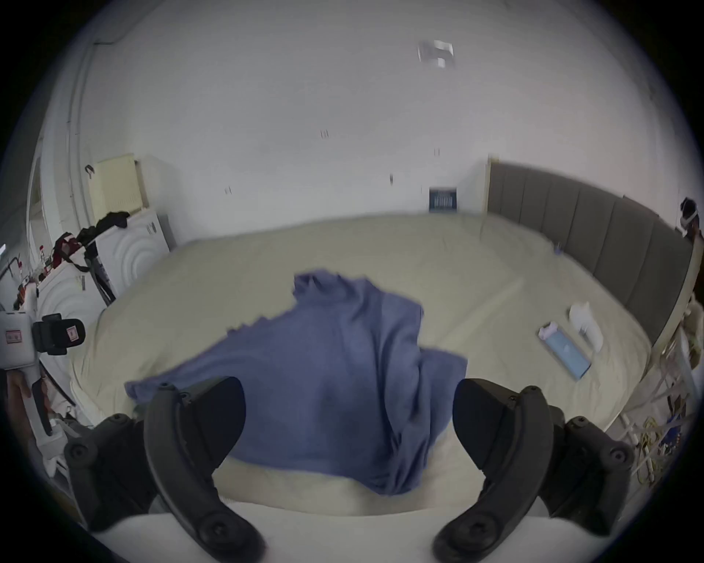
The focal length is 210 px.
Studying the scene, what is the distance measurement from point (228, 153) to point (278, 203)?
0.46 meters

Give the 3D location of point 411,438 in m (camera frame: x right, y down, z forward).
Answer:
(0.069, 0.182, 0.192)

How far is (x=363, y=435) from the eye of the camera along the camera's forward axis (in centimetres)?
21.7

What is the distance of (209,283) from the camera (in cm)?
59.6

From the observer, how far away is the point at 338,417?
24.1cm

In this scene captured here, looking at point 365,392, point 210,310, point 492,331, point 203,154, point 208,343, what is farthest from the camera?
point 203,154

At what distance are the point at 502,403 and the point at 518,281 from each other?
21.49 inches

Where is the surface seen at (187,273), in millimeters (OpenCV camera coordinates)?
(-677, -35, 683)

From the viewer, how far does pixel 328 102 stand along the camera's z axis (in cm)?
81.1

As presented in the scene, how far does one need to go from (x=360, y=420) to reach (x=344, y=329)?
173 mm

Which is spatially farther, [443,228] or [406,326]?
[443,228]

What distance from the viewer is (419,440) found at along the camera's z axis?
0.19 meters

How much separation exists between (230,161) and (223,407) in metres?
1.34

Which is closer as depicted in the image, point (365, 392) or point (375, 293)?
point (365, 392)

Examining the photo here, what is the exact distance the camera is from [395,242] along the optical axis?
0.71 meters

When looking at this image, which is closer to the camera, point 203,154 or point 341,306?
point 341,306

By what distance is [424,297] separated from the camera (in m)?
0.45

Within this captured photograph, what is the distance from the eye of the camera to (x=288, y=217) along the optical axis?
1153 mm

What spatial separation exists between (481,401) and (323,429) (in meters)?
0.23

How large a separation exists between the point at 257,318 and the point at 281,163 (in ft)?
3.07

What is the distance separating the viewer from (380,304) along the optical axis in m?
0.42

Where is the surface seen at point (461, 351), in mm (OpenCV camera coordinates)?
(189, 121, 318)

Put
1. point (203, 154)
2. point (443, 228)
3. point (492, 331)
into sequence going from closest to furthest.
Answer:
point (492, 331)
point (443, 228)
point (203, 154)
